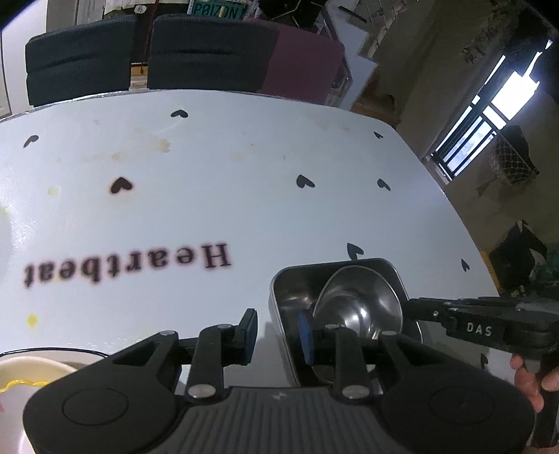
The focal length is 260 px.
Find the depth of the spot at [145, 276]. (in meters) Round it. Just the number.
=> 0.21
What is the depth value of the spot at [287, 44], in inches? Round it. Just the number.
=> 50
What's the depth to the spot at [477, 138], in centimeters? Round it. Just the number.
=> 171
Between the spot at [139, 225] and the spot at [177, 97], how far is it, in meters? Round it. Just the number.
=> 0.27
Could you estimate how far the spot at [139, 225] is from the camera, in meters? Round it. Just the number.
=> 0.23
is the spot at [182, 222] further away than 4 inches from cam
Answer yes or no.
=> yes
